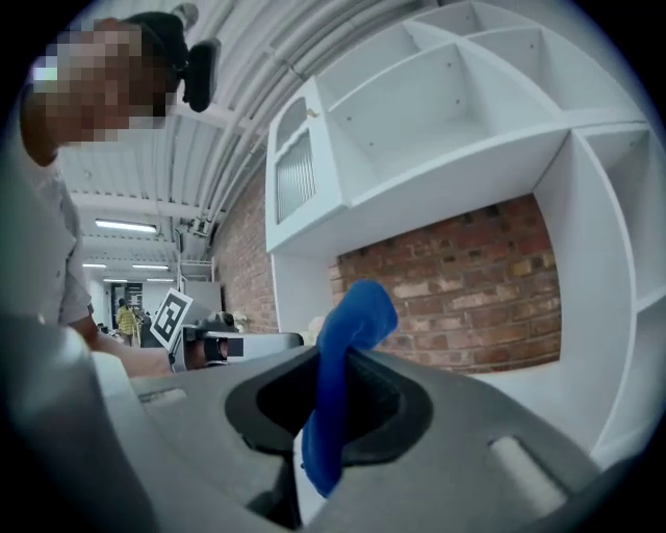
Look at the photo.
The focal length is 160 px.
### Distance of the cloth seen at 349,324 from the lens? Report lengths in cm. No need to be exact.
10 cm.

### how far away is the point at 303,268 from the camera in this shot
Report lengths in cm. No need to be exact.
54 cm.

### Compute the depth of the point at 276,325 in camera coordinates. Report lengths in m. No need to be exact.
1.03 m.

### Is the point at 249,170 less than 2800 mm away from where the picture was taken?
Yes.

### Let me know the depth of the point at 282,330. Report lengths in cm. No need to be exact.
42 cm.

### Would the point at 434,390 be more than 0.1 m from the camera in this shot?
No.

